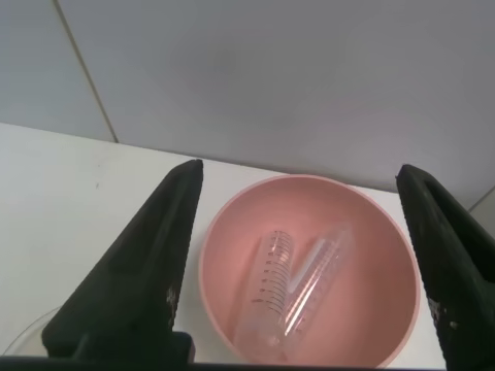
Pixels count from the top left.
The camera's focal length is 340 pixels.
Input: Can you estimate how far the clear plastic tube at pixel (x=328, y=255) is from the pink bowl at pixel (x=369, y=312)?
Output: 53 mm
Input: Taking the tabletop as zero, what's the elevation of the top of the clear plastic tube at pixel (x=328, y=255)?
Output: 51 mm
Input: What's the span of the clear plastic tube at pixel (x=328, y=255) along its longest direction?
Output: 96 mm
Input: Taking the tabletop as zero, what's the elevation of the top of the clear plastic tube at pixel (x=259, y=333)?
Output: 39 mm
